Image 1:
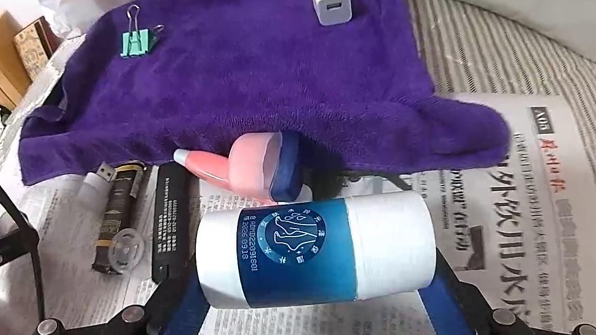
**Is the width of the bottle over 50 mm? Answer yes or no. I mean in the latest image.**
no

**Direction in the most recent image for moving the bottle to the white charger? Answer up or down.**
up

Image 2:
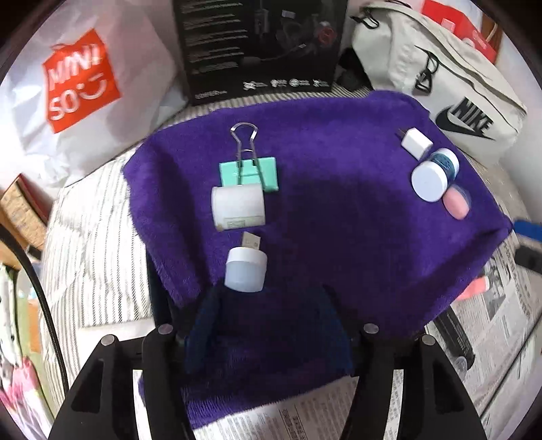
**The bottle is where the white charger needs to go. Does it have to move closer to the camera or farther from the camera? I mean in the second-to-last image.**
closer

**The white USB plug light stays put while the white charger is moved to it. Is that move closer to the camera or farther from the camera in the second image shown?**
closer

